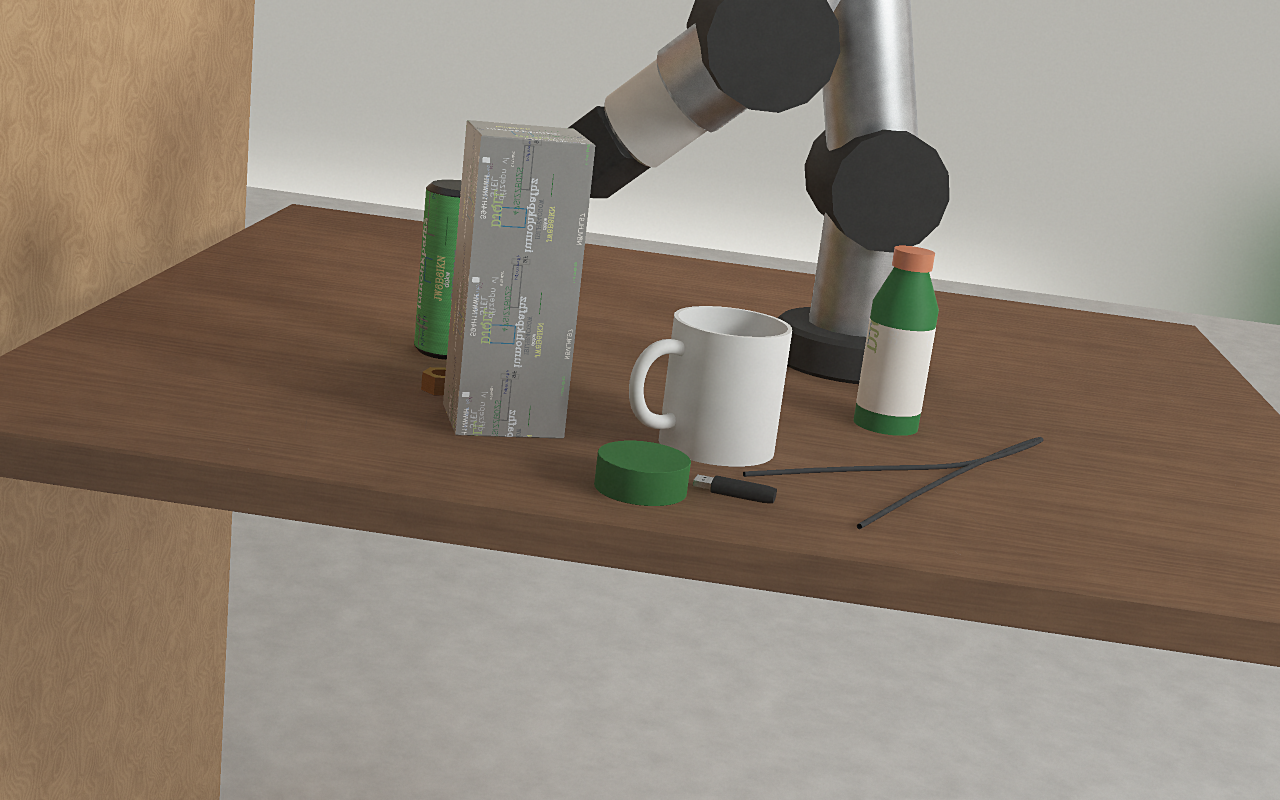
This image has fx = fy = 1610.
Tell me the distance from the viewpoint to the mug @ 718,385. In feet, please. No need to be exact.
4
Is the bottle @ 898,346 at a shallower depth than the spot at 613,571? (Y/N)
Y
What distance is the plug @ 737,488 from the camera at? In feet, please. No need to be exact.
3
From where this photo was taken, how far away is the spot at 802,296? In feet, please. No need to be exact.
5
